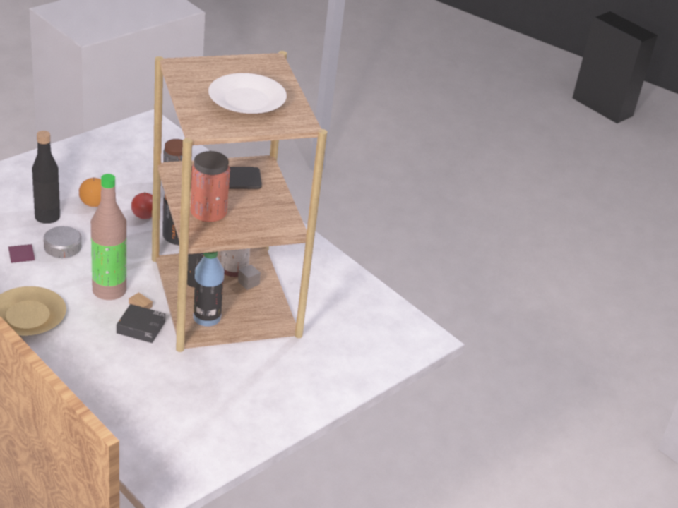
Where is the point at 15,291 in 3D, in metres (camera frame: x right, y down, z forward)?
(-0.703, 0.082, 2.600)

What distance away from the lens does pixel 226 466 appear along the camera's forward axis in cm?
229.0

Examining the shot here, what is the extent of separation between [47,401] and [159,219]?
71.4 centimetres

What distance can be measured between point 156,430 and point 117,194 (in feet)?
2.620

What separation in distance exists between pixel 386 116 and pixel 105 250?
2.560 metres

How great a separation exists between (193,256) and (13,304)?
1.304 feet

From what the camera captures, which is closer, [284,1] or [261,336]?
[261,336]

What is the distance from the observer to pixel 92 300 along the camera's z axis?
262.5 cm

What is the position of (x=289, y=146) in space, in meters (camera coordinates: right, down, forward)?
(-0.195, -0.421, 4.684)

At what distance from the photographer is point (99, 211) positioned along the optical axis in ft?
8.244

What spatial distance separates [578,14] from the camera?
17.920 ft

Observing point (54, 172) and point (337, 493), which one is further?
point (337, 493)

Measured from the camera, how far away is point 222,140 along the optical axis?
7.335 ft

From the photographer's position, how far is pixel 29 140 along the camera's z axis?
4.520 meters

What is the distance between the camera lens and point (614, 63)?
16.389ft

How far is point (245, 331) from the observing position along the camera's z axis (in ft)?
8.469

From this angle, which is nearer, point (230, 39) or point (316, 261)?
point (316, 261)
